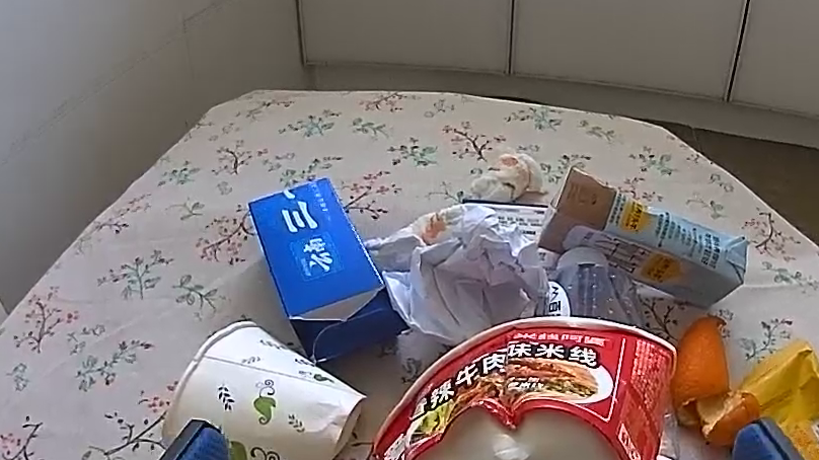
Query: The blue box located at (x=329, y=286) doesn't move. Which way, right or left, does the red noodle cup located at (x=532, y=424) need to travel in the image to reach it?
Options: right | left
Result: left
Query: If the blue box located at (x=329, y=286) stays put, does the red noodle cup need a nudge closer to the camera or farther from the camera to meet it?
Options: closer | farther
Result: farther
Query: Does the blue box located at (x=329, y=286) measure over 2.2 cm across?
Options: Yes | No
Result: Yes
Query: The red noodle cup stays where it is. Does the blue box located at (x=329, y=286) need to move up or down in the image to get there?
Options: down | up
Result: down
